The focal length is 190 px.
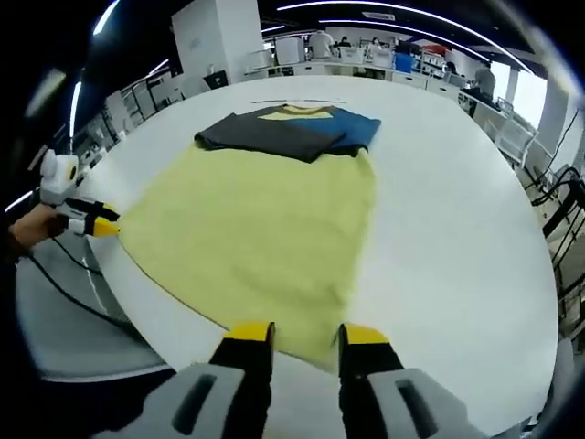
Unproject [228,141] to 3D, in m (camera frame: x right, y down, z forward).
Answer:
(-0.130, -0.160, 0.290)

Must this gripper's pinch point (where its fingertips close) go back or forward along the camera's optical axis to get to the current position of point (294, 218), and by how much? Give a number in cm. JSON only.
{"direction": "forward", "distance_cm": 4.8}

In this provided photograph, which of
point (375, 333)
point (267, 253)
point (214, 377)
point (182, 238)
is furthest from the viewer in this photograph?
point (182, 238)

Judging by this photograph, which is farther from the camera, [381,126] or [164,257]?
[381,126]

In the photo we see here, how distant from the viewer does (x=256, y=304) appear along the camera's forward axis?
0.130 meters

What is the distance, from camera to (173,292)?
0.139 metres

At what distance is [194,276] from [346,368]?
0.142 metres

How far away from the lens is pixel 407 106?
0.391 metres

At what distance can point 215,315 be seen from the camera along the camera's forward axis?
0.126 m

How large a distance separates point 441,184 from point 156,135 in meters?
0.847

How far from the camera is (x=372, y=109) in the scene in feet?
1.175

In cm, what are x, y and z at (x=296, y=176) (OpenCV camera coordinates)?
(-0.7, -6.5, 21.4)

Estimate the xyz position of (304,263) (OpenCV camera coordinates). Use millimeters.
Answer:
(2, 24, 146)

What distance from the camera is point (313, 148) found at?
0.242 m

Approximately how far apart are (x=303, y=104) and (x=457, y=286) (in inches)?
18.77

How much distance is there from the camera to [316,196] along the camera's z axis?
190 mm

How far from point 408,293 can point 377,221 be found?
7.0cm

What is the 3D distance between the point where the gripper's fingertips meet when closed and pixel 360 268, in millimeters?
45

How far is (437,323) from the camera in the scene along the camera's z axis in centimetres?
10.4

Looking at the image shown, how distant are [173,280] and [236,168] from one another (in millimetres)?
165

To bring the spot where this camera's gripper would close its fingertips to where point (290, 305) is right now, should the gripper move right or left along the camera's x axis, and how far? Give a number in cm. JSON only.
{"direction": "left", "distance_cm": 2.0}

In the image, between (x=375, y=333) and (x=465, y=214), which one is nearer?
(x=375, y=333)

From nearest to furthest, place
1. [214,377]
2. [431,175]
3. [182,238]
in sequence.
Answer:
1. [214,377]
2. [182,238]
3. [431,175]

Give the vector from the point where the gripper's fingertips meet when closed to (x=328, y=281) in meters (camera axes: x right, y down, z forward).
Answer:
(0.008, -0.020, 0.008)

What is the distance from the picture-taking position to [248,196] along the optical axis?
20.1 cm

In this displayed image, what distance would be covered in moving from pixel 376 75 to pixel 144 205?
5.239 metres
